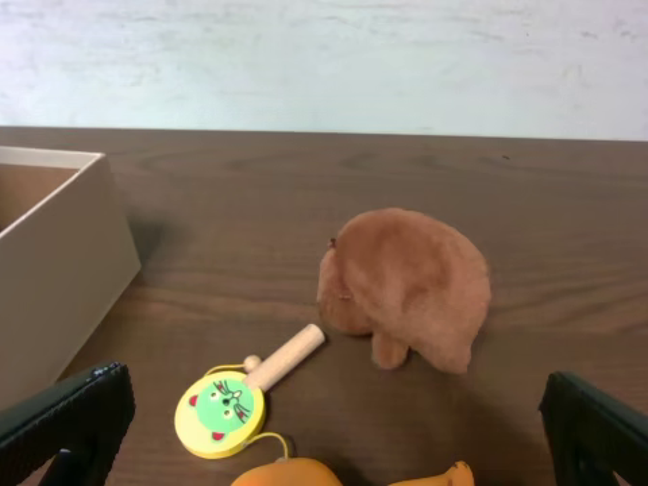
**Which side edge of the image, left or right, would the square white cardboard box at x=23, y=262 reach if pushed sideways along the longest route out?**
Right.

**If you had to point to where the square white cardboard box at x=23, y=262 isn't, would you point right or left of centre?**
Right.

